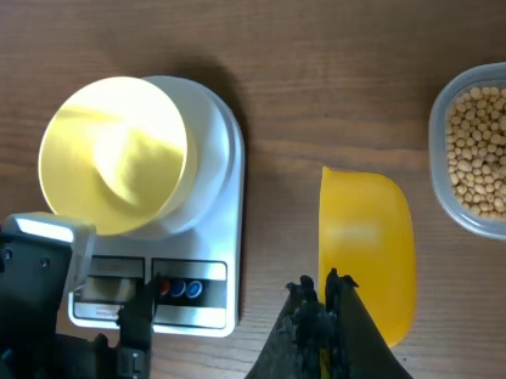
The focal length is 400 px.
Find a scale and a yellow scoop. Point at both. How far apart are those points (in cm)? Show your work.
Scale: at (184, 248), depth ≈ 32.9 cm
Yellow scoop: at (365, 235), depth ≈ 11.6 cm
Gap in the image plane ≈ 12.9 cm
Depth gap = 32.9 - 11.6 = 21.3 cm
Distance = sqrt(gap in the image plane^2 + depth gap^2) = sqrt(12.9^2 + 21.3^2) = 24.9 cm
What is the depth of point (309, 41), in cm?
36.8
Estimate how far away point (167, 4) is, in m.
0.400
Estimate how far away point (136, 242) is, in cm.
33.5
